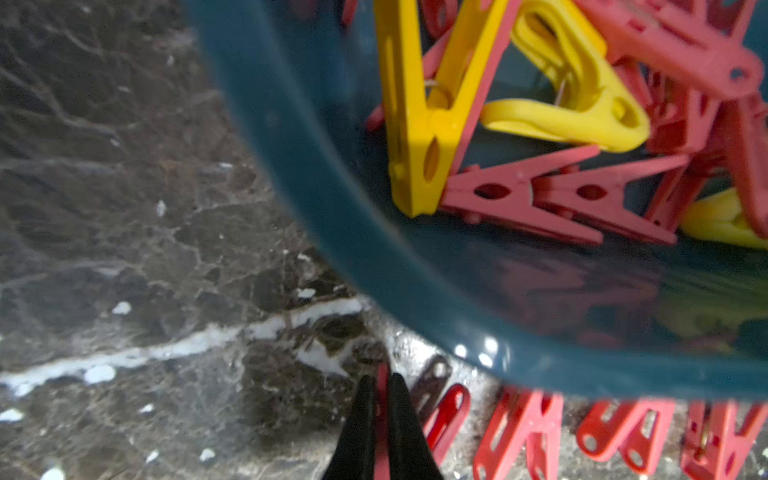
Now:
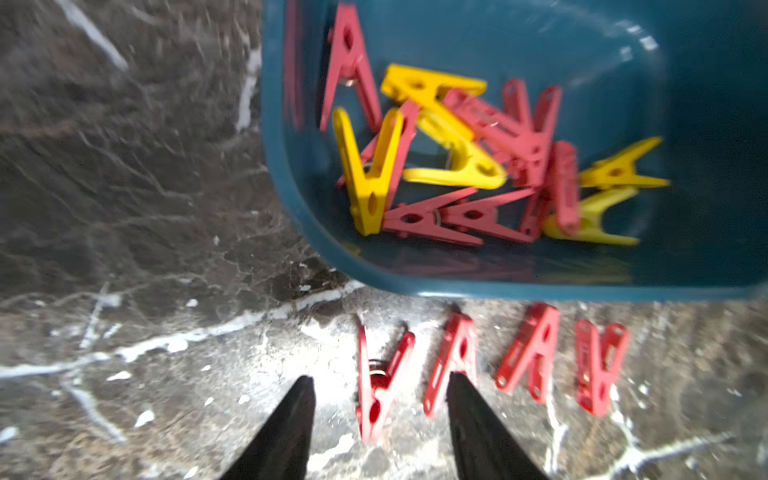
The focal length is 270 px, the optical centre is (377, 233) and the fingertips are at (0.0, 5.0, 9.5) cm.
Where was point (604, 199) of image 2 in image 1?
out of view
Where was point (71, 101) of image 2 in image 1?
out of view
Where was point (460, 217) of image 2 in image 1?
[570, 194]
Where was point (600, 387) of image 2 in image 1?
[728, 457]
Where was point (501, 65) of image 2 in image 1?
out of view
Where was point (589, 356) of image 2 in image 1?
[715, 413]
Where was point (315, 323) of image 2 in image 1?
[319, 348]
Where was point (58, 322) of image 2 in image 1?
out of view
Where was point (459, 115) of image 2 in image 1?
[589, 10]
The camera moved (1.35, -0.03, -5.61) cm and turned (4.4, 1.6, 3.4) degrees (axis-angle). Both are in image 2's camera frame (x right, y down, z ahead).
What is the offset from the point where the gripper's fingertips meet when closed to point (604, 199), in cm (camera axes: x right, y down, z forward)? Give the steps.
Match in image 1: out of view, so can't triangulate
Depth ≈ 15.8 cm
Right of the camera = (x - centre x) · depth / focal length = (604 - 377) · 15.8 / 270 = 13.3 cm
Down from the camera = (y - centre y) · depth / focal length = (199 - 233) · 15.8 / 270 = -2.0 cm
From the fingertips = (right, down, depth) - fingertips = (13.3, -2.0, 15.8) - (0.0, 5.0, 9.5) = (13.3, -7.0, 6.3) cm
Is that point where the fingertips would close? no
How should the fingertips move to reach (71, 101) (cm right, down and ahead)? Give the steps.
Match in image 1: out of view, so can't triangulate
Depth ≈ 12.0 cm
Right of the camera ≈ -13.7 cm
Down from the camera ≈ -5.5 cm
From the fingertips = (right, down, depth) - fingertips = (-13.7, -5.5, 12.0) - (0.0, 5.0, 9.5) = (-13.7, -10.5, 2.5) cm
Is that point where the fingertips would close? no
